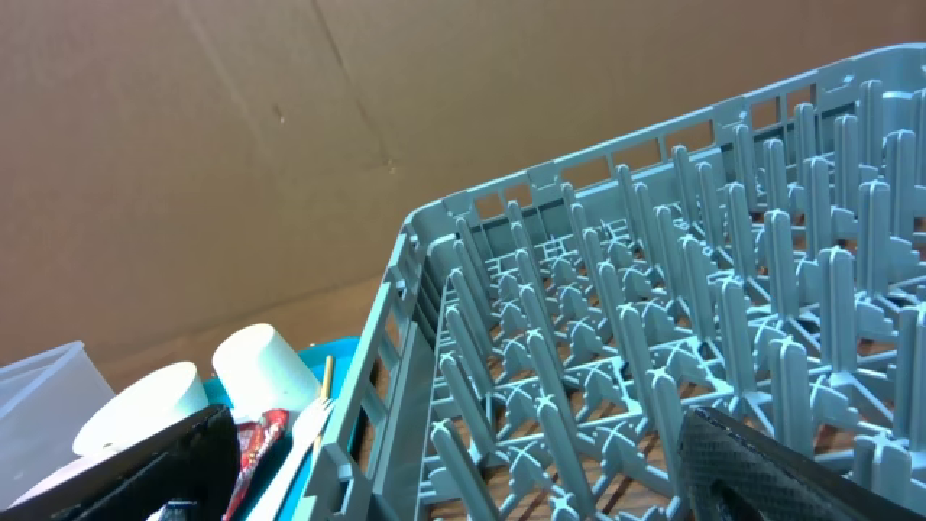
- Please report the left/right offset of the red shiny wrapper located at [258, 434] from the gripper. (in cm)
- For the fingers to line up with the red shiny wrapper located at [258, 434], the hand should shift 16.6 cm to the left.
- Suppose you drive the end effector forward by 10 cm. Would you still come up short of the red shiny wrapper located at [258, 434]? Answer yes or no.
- Yes
